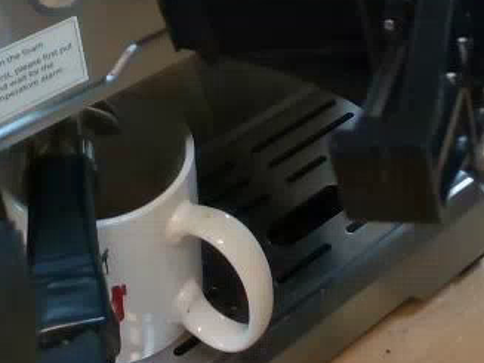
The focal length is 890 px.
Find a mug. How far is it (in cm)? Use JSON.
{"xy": [151, 218], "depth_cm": 35.3}
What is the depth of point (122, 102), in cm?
38.8
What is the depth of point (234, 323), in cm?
40.0
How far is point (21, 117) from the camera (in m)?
0.264
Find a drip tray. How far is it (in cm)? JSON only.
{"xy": [342, 273], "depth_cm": 44.3}
